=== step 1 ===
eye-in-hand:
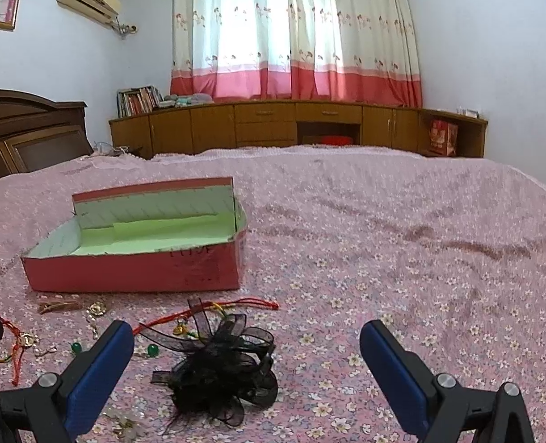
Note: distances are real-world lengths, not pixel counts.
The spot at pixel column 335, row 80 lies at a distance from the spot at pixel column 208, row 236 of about 2.560 metres.
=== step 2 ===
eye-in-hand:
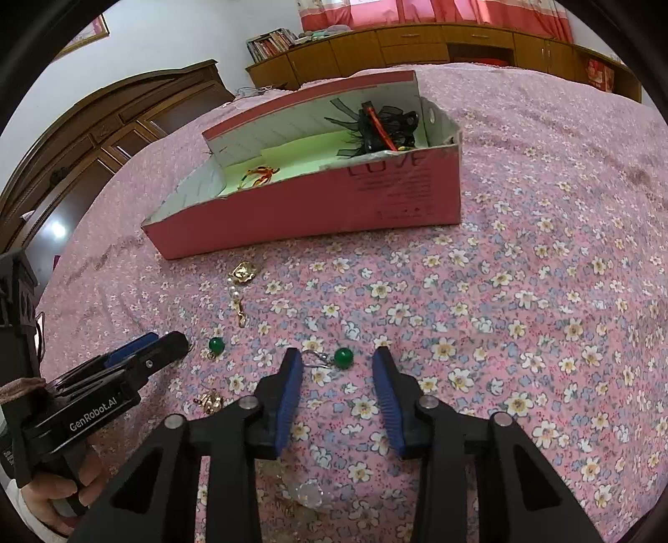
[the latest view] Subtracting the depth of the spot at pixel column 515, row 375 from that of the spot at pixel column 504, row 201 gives 0.051 metres.
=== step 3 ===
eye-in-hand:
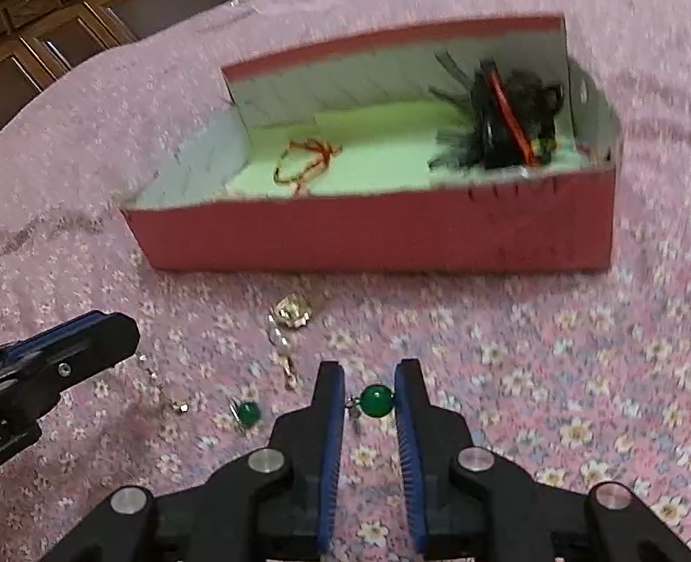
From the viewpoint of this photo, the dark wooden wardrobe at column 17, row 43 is 0.813 metres away.
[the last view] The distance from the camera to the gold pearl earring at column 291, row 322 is 0.218 metres.
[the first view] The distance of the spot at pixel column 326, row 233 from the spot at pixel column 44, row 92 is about 1.894 metres.
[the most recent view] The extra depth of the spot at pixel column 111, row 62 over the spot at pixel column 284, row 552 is 0.652 metres.
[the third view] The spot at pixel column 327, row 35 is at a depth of 0.516 metres.
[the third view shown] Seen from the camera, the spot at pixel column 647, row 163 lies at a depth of 0.217 metres.
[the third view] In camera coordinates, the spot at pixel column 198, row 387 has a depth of 0.207 metres.
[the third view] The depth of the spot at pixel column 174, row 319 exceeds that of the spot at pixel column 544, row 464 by 0.115 metres.
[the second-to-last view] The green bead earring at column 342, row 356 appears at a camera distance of 0.113 metres.
